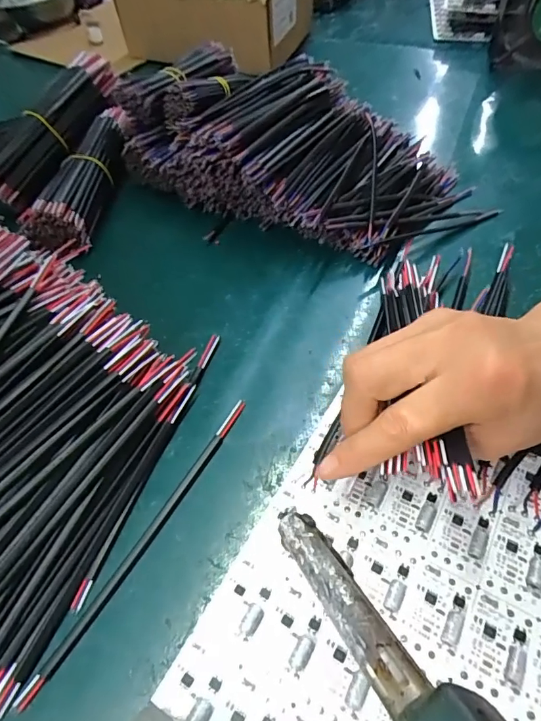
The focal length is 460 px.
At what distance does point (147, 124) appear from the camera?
1.407ft

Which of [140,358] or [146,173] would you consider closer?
[140,358]

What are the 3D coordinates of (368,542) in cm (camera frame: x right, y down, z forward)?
(4.7, 8.8, 22.2)

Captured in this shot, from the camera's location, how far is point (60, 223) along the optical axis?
0.36 meters

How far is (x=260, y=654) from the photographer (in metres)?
0.20

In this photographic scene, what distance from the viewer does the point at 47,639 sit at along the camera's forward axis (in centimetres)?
20.3

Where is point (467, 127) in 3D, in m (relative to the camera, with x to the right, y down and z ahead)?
(0.212, -0.250, 0.493)

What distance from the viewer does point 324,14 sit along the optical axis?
697 mm

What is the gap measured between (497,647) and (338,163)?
1.103 feet

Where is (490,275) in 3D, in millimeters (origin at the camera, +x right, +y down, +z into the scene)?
(160, -62, 334)

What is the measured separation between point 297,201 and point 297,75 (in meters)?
0.12

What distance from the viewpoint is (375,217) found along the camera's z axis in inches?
13.80

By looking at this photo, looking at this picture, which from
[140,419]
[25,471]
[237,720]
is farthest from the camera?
[140,419]

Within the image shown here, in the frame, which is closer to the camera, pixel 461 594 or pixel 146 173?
pixel 461 594

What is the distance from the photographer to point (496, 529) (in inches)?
8.73

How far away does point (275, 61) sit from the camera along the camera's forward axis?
600mm

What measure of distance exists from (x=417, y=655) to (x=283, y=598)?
6.0 centimetres

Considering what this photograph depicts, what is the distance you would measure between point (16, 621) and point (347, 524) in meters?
0.16

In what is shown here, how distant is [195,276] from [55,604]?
0.776ft

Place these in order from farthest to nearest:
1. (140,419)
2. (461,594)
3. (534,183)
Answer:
(534,183) → (140,419) → (461,594)

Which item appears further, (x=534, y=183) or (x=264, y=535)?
(x=534, y=183)

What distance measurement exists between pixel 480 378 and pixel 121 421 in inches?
7.16

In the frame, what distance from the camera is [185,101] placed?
416mm
